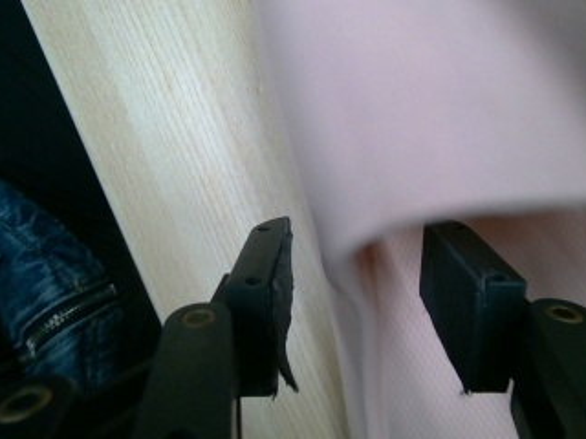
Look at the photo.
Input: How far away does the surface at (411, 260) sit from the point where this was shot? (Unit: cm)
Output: 15
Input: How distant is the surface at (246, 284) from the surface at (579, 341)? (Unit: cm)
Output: 6
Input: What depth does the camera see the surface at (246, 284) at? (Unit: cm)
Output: 8
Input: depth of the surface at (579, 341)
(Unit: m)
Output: 0.06
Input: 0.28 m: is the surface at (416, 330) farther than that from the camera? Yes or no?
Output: No
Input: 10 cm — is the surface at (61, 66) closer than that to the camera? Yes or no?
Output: No
